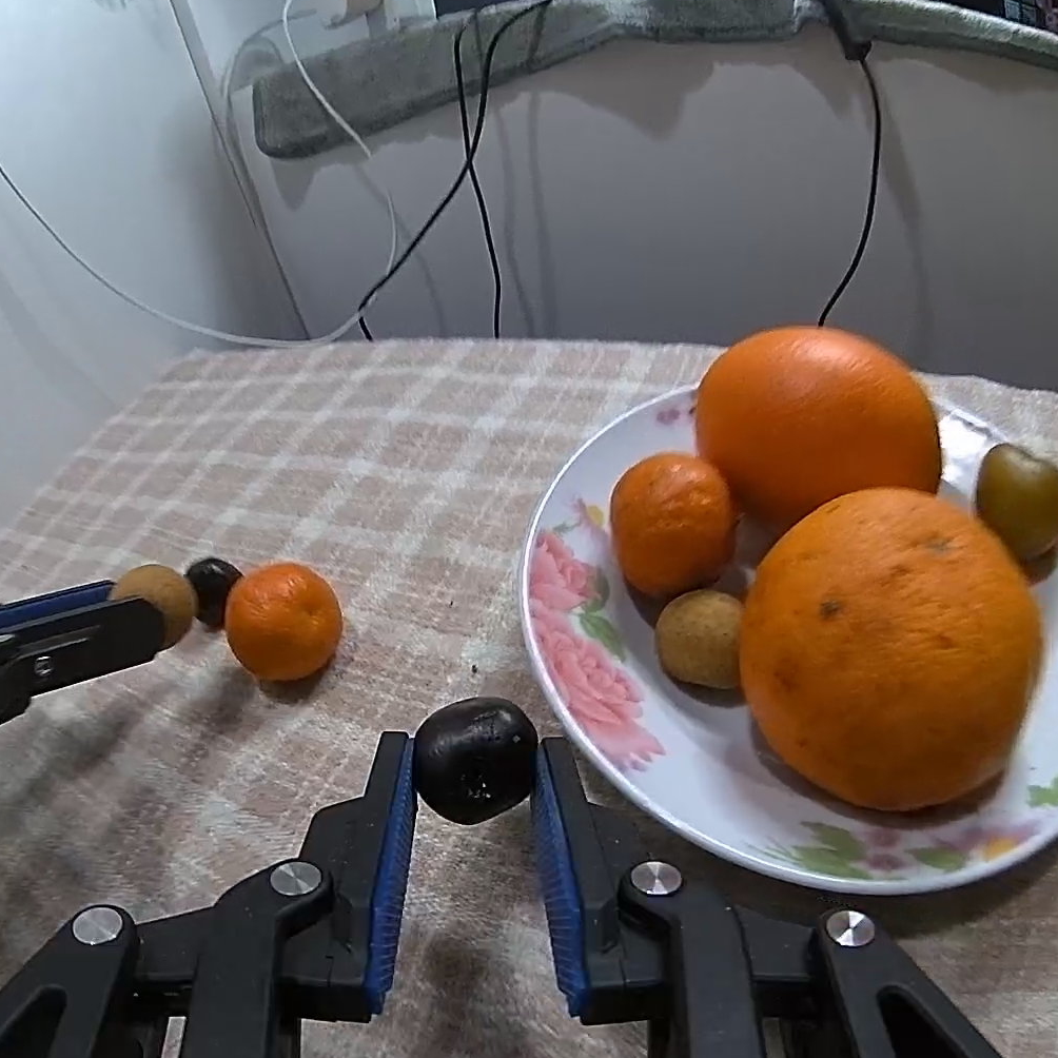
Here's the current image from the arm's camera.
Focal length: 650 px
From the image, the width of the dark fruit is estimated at 2.2 cm.
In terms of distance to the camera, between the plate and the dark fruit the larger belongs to the plate.
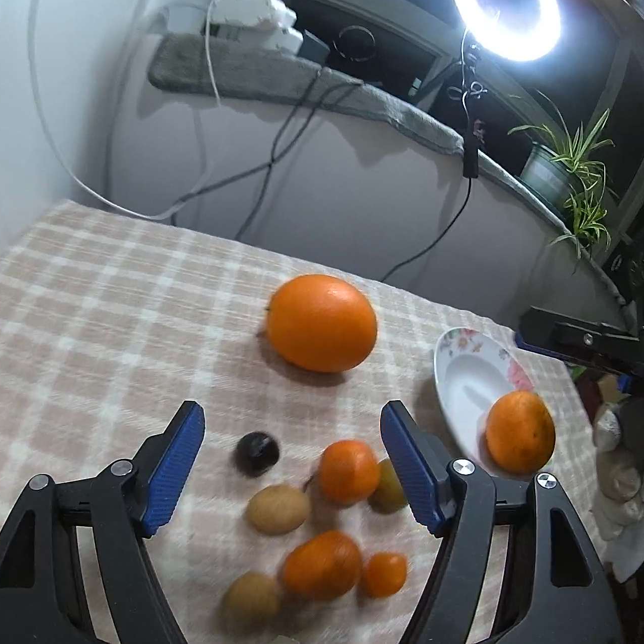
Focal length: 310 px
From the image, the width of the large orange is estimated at 7.3 cm.
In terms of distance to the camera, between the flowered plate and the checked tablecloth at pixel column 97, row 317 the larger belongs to the flowered plate.
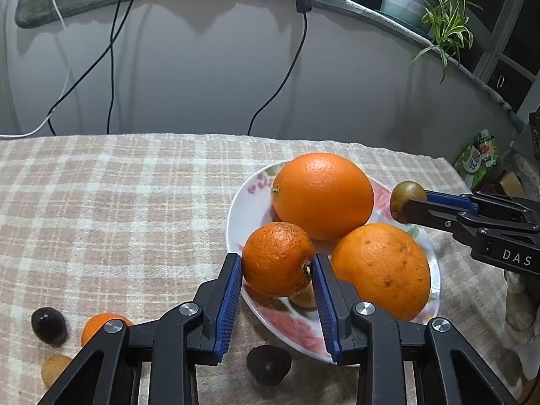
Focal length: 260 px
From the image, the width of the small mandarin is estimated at 3.3 cm.
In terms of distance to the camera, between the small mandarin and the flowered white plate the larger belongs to the flowered white plate.
